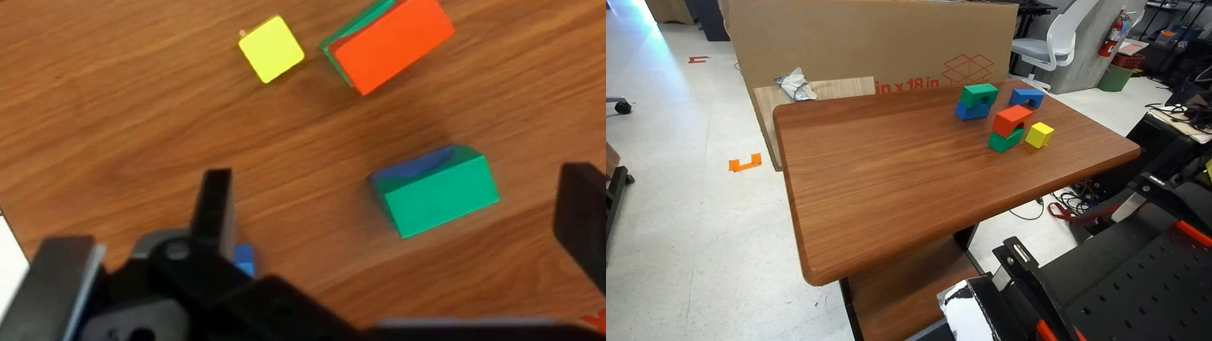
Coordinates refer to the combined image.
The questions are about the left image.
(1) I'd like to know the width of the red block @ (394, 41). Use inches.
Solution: 1.2 in, roughly.
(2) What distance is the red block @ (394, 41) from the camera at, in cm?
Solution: It's 32.4 cm away.
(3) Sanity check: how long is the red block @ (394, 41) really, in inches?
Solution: around 2.4 in
